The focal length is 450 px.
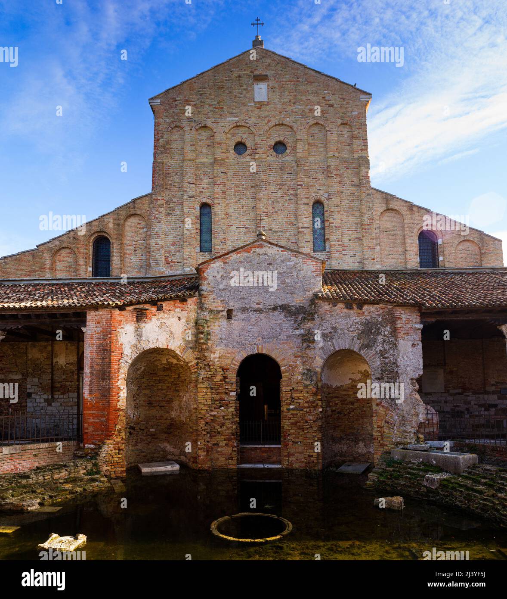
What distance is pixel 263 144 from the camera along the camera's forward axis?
17.0 meters

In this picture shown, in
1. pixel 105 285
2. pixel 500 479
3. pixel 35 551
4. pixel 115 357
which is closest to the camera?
pixel 35 551

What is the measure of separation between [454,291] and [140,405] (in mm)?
10118

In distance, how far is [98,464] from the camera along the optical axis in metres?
11.5

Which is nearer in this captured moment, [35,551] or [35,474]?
[35,551]

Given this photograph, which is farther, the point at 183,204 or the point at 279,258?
the point at 183,204

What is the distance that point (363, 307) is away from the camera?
12.7 m

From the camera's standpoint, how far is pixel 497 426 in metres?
15.2

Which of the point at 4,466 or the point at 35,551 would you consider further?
the point at 4,466

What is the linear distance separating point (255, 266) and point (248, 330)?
1.94 meters

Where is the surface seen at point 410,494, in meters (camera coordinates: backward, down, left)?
(-10.29, 4.44, -3.60)

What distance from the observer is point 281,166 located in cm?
1698

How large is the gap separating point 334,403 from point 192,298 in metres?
5.36

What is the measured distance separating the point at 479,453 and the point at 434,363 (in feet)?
16.4

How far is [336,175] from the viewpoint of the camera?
16875 millimetres

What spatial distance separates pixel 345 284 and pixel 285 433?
500cm

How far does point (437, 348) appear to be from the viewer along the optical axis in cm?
1609

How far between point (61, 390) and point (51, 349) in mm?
1456

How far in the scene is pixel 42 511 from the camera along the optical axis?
957cm

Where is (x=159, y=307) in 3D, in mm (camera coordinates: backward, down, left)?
(-12914, 228, 2710)

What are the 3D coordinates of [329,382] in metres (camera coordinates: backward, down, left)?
(-13.80, 2.54, -2.34)

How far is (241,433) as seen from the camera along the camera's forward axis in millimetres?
14648

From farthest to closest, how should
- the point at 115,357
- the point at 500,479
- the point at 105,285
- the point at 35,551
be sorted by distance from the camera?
1. the point at 105,285
2. the point at 115,357
3. the point at 500,479
4. the point at 35,551
